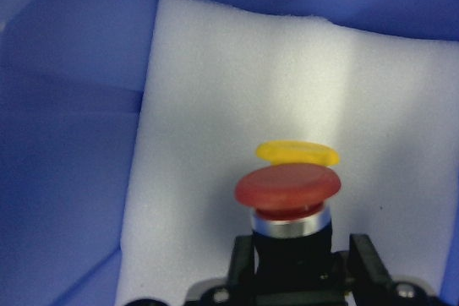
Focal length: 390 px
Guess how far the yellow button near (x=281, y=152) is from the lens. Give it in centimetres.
18.5 centimeters
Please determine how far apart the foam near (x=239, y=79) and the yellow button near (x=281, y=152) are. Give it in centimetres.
4.7 centimeters
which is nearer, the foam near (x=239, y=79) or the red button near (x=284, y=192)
the red button
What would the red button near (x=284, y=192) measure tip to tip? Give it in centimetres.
4.3 centimeters
